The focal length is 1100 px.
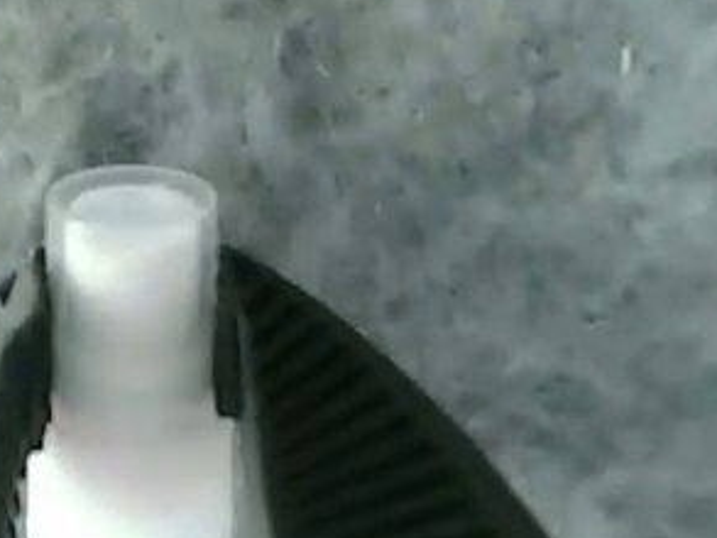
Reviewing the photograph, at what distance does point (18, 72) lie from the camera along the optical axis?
0.133 meters

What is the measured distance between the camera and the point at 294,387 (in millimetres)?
110

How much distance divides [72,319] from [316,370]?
1.13 inches

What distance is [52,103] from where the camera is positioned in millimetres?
133

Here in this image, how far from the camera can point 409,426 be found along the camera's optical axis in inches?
4.14

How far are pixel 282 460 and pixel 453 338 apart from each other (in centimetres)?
4.6

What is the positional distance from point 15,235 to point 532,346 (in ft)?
0.216

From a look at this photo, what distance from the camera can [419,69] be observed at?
0.135 meters

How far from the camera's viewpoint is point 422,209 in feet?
0.454

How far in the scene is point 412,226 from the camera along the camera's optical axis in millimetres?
139

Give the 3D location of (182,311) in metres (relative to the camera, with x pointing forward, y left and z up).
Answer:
(0.121, 0.019, -0.005)

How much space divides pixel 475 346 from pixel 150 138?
0.157 ft

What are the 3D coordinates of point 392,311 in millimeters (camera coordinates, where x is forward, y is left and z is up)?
(140, -4, -5)

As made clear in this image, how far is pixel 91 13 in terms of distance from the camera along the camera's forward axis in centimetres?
13.2

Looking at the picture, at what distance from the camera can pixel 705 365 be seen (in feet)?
0.470

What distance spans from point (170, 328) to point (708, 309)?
6.6 centimetres

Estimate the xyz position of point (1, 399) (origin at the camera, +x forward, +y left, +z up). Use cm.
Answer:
(10.3, 3.4, -1.3)

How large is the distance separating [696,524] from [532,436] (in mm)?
22
